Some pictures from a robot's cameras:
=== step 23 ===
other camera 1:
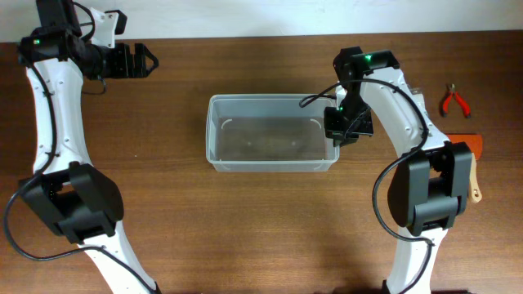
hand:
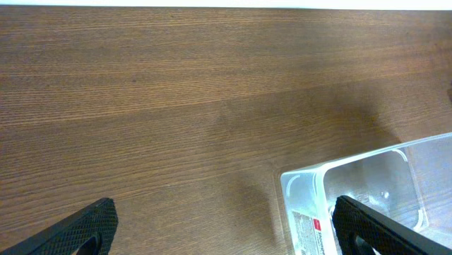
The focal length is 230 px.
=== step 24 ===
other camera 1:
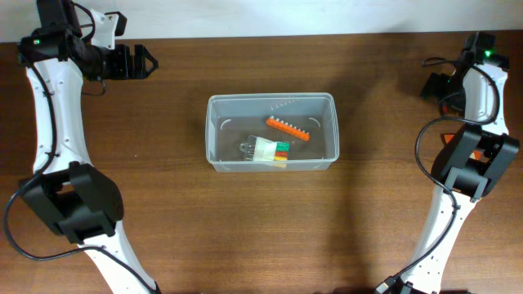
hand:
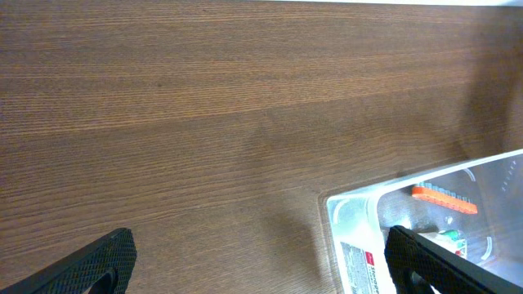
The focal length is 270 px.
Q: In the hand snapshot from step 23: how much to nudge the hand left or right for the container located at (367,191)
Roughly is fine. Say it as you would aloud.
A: right: two hundred forty-three millimetres
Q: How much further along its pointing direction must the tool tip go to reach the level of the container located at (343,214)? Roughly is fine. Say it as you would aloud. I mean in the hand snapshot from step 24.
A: one hundred sixty-six millimetres
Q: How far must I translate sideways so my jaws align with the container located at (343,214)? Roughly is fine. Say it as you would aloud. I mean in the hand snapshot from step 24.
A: right: ninety-two millimetres
